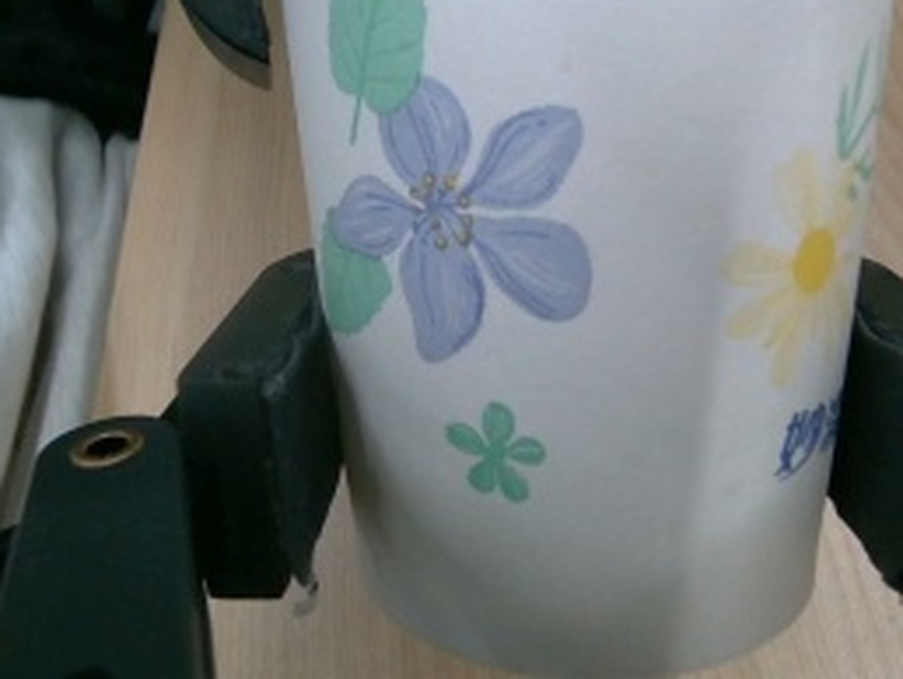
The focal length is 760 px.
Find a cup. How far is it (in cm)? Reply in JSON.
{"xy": [586, 12], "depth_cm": 5.5}
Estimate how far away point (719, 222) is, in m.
0.061
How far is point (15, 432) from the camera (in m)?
0.193
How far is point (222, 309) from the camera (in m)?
0.217
